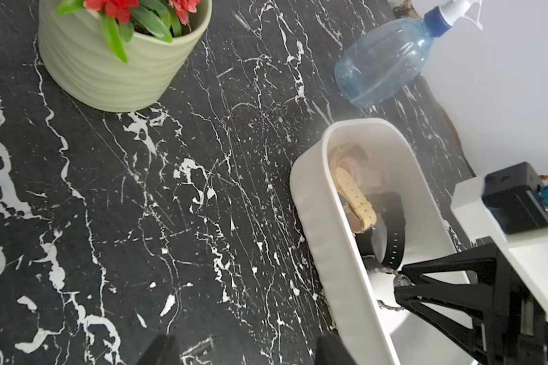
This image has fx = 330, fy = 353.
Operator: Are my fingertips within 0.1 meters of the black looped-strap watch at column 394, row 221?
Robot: no
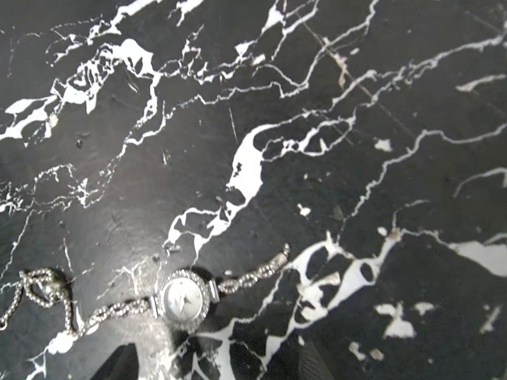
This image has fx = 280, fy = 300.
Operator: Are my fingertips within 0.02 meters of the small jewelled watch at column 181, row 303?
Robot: no
